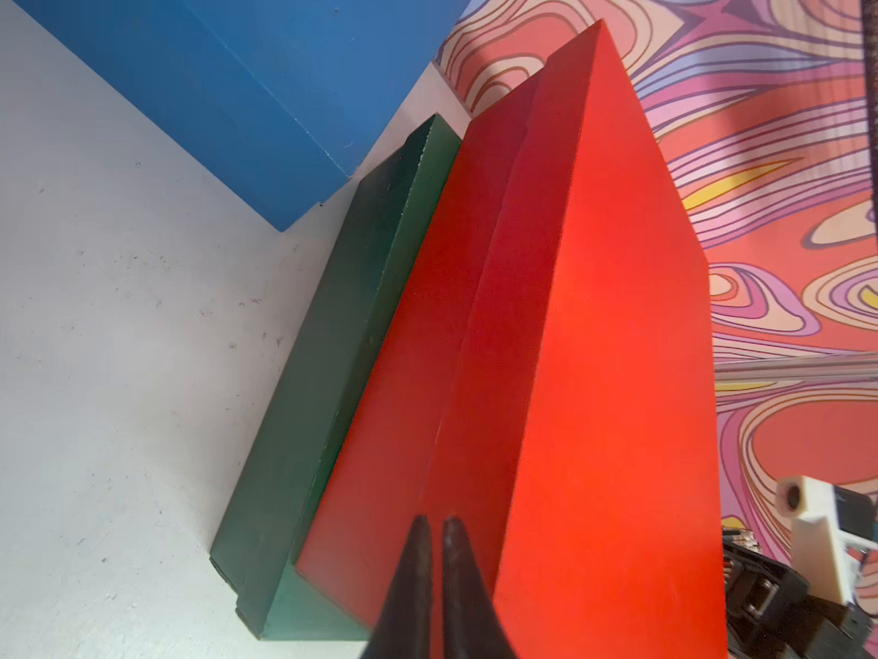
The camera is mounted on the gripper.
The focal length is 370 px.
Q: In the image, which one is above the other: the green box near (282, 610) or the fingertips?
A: the fingertips
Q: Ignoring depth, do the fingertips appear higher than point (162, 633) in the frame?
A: yes
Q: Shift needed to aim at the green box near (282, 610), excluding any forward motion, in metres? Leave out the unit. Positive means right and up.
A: -0.070, -0.100
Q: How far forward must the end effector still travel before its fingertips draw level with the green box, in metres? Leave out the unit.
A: 0.036
